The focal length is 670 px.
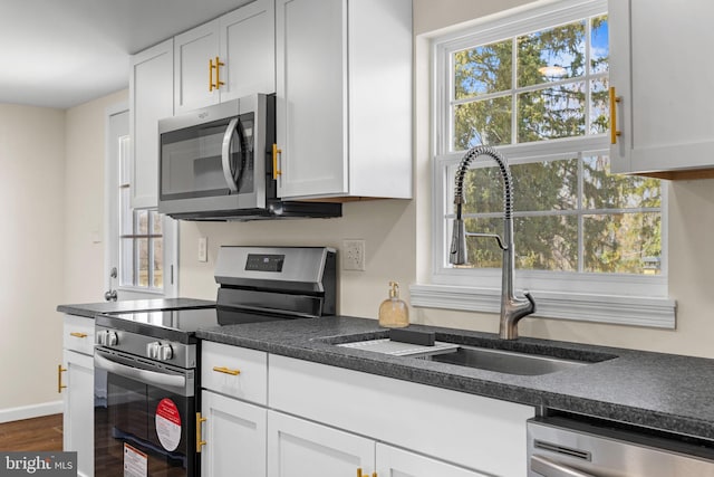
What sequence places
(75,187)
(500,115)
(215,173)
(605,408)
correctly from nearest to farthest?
1. (605,408)
2. (500,115)
3. (215,173)
4. (75,187)

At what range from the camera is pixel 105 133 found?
454cm

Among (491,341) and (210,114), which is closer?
(491,341)

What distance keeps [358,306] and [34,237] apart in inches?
128

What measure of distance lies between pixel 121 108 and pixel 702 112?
3743 millimetres

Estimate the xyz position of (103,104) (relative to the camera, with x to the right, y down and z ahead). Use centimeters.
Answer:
(-174, -92, 457)

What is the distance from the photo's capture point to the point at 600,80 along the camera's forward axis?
80.7 inches

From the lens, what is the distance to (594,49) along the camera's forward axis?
207 centimetres

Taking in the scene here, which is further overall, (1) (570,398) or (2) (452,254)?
(2) (452,254)

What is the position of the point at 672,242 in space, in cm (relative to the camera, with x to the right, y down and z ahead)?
(85, 1, 180)

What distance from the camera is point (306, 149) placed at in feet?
7.91

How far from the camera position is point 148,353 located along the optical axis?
2.42 metres

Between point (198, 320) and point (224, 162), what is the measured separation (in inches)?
24.7

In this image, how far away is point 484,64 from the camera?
2.38m

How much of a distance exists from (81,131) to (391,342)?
355cm

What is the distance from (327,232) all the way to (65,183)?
10.1ft

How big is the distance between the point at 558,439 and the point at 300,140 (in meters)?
1.50

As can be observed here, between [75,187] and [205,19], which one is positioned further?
[75,187]

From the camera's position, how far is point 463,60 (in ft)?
8.04

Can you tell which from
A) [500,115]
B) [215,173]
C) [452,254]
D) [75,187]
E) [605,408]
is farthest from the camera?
[75,187]

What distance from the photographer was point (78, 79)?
408cm

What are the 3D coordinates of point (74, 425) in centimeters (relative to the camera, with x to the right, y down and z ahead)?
(-133, 87, 313)

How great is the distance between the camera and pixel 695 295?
5.75 feet
